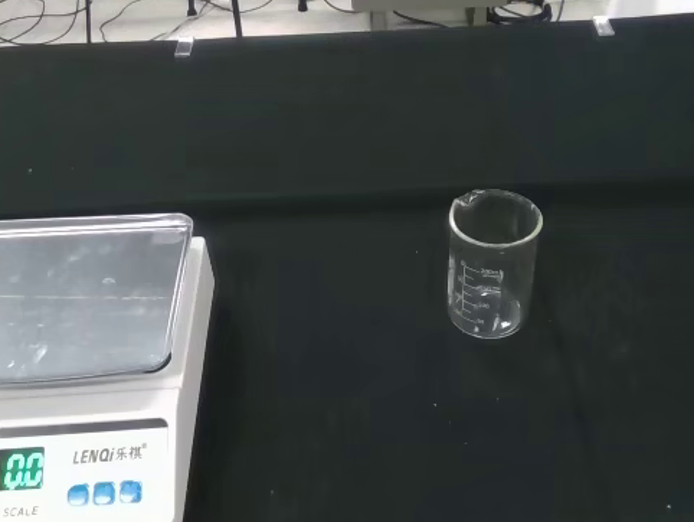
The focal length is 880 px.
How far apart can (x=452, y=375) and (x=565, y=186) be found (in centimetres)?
25.8

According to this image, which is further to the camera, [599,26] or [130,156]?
[599,26]

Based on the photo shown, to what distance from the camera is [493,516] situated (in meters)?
0.56

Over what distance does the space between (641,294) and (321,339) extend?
10.23 inches

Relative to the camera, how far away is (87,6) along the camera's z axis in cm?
267.8

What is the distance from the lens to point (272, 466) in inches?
23.49

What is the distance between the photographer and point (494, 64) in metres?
0.99

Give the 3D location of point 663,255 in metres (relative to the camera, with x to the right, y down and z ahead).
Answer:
(0.267, -0.004, 0.739)

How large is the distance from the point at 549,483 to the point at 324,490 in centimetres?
14.7

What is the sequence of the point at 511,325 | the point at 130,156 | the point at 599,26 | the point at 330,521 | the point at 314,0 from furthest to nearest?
the point at 314,0 > the point at 599,26 > the point at 130,156 > the point at 511,325 > the point at 330,521

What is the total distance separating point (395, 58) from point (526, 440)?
21.26 inches

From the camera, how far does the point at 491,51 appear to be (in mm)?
1010

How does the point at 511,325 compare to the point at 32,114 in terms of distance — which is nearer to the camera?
the point at 511,325

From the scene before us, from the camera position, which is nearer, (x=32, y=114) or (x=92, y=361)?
(x=92, y=361)

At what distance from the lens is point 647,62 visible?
980mm

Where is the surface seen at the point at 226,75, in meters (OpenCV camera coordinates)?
(-0.134, -0.208, 0.985)

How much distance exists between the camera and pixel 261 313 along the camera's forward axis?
70.5 cm

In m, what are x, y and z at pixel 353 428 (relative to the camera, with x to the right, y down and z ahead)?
(0.005, 0.117, 0.618)

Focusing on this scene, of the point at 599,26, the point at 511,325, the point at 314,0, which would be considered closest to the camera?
the point at 511,325

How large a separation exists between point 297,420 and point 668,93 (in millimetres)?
566

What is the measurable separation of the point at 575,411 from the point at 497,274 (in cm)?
11.0

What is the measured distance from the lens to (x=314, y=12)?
8.777 ft

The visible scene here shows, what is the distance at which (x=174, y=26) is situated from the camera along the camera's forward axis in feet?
8.66
